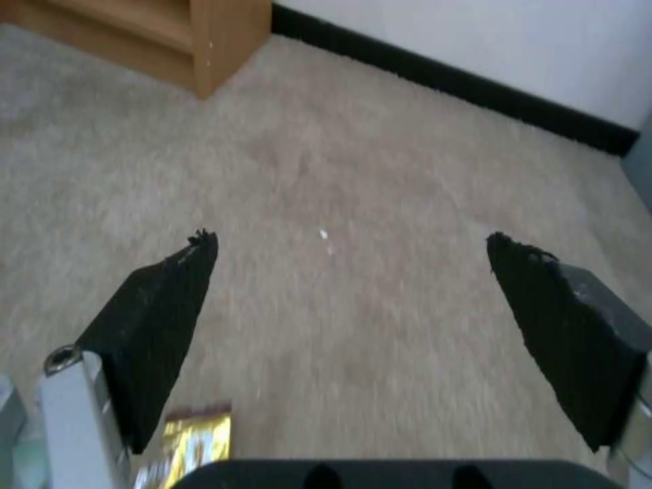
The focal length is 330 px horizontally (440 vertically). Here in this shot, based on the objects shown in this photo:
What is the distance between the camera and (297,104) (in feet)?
1.944

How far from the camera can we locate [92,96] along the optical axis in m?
0.489

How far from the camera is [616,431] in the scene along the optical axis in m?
0.073

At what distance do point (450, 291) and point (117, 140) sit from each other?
1.507 ft

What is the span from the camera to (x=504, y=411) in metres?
0.313

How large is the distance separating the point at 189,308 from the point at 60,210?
0.358 meters

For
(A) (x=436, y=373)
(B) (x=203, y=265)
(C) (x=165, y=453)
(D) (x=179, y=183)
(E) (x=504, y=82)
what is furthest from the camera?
(E) (x=504, y=82)

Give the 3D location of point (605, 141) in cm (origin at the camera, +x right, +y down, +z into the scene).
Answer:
(60.4, -16.7, 70.8)

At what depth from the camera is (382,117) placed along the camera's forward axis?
0.621 m

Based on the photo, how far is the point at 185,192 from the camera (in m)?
0.408

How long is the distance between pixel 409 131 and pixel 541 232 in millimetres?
253

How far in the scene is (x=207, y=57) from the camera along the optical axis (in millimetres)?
521

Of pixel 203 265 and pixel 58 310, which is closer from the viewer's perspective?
pixel 203 265

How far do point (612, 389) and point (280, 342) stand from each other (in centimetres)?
26.9

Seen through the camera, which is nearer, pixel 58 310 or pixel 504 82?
pixel 58 310

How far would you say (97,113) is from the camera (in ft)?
1.534

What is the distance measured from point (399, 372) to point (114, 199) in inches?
13.79

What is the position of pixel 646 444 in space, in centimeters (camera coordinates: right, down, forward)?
(6.5, 3.1, 6.7)

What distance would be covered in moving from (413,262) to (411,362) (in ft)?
0.370

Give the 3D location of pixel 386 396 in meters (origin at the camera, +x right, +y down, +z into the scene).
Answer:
(0.054, 0.105, 0.300)

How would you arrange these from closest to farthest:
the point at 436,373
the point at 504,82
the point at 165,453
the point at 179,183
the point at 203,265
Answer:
the point at 203,265
the point at 165,453
the point at 436,373
the point at 179,183
the point at 504,82

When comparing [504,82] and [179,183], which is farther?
[504,82]

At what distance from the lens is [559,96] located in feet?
2.281
